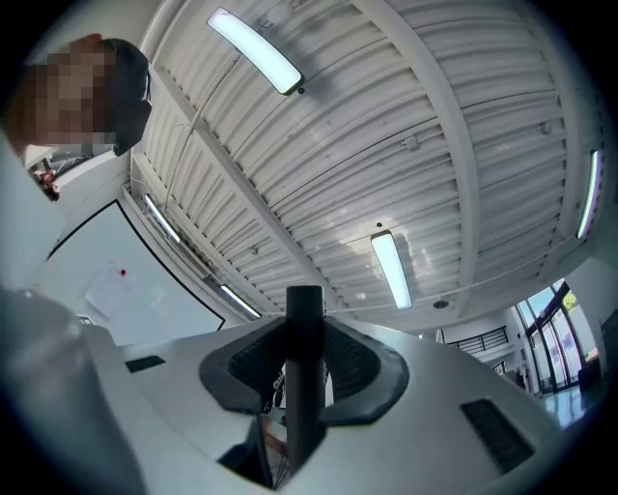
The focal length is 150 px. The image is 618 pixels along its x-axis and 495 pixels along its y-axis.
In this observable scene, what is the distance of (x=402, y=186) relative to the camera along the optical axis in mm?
1124

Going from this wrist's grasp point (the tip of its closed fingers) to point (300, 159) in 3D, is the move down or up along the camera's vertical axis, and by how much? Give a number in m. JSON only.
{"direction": "up", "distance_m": 0.868}

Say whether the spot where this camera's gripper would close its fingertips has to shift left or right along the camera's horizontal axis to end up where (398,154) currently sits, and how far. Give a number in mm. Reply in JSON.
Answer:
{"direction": "right", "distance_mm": 783}

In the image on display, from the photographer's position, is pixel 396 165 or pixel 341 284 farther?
pixel 341 284

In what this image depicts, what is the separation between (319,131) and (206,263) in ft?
12.054

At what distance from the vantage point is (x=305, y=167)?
1.312 metres

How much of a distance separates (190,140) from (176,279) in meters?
1.834

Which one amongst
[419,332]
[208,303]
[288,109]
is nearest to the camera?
[288,109]

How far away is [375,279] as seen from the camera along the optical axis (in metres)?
1.934

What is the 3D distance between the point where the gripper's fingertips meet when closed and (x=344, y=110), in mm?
1436

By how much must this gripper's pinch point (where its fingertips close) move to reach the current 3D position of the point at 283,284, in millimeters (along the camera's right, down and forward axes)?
(-407, 705, 2615)

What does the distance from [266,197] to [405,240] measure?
166.7 cm

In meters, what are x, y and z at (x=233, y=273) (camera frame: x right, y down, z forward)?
(-1.533, 0.598, 2.910)

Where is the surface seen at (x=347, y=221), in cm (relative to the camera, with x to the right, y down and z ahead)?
(45.6, -25.2, 153.6)

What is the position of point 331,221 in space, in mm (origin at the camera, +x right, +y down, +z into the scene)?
(296, -258, 1593)

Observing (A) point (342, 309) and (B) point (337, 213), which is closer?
(B) point (337, 213)

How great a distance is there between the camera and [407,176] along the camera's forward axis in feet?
3.468

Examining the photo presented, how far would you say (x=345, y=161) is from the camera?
1.163 metres

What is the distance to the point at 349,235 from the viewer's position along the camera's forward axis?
1.631 m

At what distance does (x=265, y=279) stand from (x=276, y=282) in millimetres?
259

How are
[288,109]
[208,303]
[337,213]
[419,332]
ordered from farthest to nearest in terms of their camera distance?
[208,303] → [419,332] → [337,213] → [288,109]

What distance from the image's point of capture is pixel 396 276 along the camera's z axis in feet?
4.381

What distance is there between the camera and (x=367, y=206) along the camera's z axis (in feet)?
4.449

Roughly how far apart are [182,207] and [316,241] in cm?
259.4

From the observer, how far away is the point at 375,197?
1277mm

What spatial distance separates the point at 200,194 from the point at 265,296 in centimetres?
251.9

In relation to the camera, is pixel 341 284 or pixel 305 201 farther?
pixel 341 284
